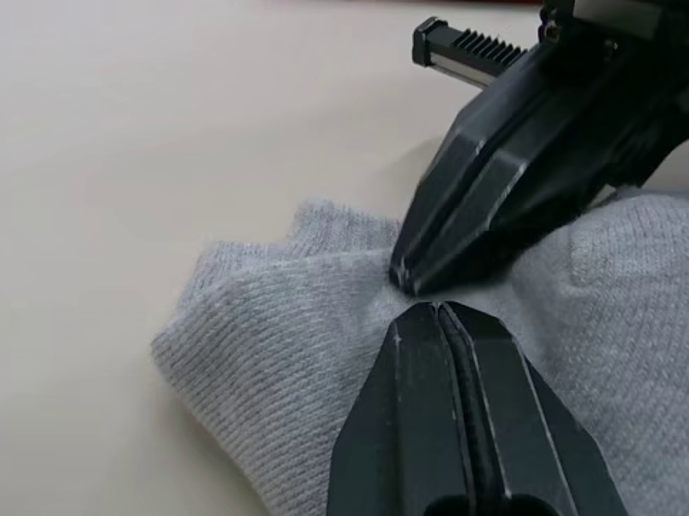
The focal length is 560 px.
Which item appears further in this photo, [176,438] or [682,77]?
[682,77]

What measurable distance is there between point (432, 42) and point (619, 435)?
144 millimetres

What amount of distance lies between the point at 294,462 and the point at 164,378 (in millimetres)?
27

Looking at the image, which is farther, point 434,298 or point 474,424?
point 434,298

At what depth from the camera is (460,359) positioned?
0.230ft

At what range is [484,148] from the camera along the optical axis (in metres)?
0.119

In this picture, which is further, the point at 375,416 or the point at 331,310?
the point at 331,310

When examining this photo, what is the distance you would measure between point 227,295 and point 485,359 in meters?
0.041

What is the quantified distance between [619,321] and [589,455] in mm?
29

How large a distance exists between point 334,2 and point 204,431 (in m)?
0.273

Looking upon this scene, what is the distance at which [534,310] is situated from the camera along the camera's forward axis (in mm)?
98

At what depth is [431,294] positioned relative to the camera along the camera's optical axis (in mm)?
116

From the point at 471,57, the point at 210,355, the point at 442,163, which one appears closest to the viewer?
the point at 210,355

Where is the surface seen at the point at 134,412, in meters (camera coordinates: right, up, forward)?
(-0.034, -0.025, 0.092)

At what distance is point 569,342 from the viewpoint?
0.084m

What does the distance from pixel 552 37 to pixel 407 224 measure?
0.063 m

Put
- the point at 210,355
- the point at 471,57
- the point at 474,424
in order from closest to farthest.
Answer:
the point at 474,424 < the point at 210,355 < the point at 471,57

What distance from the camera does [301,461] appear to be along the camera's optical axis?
7.8 centimetres

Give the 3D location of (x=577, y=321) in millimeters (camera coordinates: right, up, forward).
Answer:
(36, -10, 86)

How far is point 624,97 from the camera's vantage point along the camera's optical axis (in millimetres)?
124

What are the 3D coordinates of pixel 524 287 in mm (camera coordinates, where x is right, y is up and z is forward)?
(35, -6, 109)

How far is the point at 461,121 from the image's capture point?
0.126m

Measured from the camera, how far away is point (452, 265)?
0.372 ft
